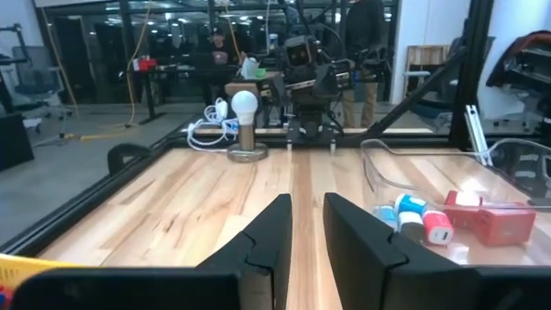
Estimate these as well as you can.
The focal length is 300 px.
[INFO] distance camera to pixel (487, 208): 371 millimeters
[INFO] range pixel (135, 234) to pixel (263, 245): 427 millimeters
[INFO] lens-to-pixel (135, 234) distance: 434 millimeters
[INFO] estimated depth of the white round lamp @ (245, 109): 683 millimeters
[INFO] pixel (263, 245) camera depth: 67 millimeters
